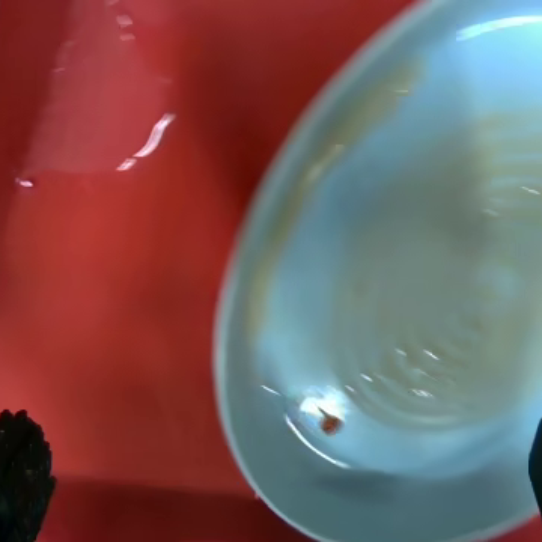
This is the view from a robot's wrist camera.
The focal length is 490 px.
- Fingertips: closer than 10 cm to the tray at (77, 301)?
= yes
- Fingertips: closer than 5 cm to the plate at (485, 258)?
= no
